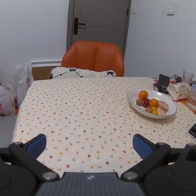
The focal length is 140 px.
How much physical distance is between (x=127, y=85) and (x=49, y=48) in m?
1.41

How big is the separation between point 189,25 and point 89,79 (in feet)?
3.42

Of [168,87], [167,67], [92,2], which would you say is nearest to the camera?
[168,87]

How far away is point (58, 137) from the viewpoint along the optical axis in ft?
1.12

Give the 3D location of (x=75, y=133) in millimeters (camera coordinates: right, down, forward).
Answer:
(-61, 97, 366)

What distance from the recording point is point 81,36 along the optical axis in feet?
5.71

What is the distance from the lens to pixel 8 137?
3.851 ft

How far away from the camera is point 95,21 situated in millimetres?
1692

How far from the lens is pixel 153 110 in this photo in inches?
18.46

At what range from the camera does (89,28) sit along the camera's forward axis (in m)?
1.72

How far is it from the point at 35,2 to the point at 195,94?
190.6cm

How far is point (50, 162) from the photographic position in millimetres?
270

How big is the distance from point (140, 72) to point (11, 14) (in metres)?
1.87

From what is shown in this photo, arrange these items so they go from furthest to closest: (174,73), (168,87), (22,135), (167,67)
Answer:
(167,67) > (174,73) > (168,87) > (22,135)

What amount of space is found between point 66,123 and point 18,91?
145.4 centimetres

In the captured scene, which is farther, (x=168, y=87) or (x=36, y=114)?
(x=168, y=87)

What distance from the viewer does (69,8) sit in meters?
1.50

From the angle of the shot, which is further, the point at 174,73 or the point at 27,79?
the point at 27,79

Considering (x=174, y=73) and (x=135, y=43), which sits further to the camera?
(x=135, y=43)

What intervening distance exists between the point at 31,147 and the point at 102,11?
6.515 ft

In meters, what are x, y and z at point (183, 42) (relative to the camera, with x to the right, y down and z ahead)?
(0.792, -0.515, 1.017)

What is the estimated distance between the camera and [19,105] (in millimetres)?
1577

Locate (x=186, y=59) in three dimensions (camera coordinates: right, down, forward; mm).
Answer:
(801, -348, 1015)
